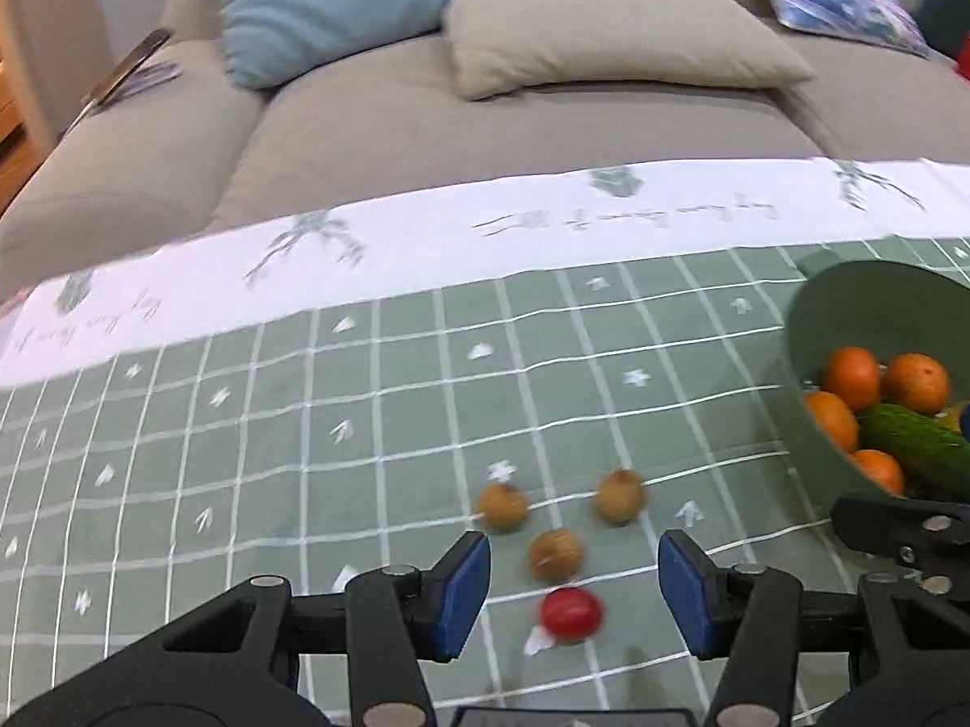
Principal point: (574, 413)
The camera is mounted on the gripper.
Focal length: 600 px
Estimate where the cucumber is relative to the camera in 3D, returning x, y, z in centimeters with axes x forward, y right, z down.
(26.8, 18.5, 2.6)
